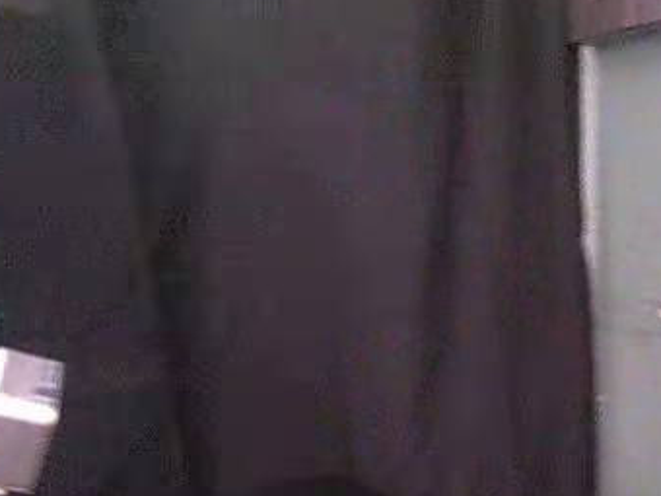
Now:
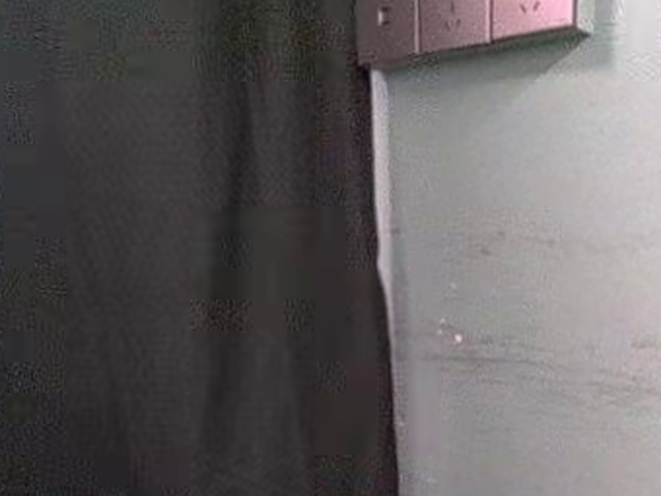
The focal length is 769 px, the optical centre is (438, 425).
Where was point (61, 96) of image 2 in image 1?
[299, 95]
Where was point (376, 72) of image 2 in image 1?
[587, 49]
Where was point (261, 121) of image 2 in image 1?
[474, 105]
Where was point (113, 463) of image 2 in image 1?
[336, 429]
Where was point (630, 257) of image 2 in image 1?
out of view
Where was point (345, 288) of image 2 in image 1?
[551, 265]
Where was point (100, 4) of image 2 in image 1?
[333, 8]
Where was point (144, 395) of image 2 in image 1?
[364, 367]
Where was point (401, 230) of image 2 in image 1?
[608, 205]
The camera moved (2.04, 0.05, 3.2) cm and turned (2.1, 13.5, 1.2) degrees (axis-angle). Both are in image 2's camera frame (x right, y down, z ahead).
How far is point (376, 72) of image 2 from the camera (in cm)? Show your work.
Same point in image 1: (587, 49)
Lens distortion: small
Corrected for the turn = (587, 49) rotated by (-2.1, -13.5, -1.2) degrees = (396, 88)
Parallax in x = 396 − 376 = 20 px
Pixels from centre = 396 − 438 = -42 px
Depth = (focal length × move right − pixels from centre × move ahead) ÷ parallax = (769 × 2.04 − (-42) × 3.2) ÷ 20 = (1568.76 − (-134.4)) ÷ 20 = 1703.16 ÷ 20 = 85.2 cm
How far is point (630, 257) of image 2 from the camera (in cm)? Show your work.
Same point in image 1: out of view, so can't triangulate
Depth ≈ 72.1 cm
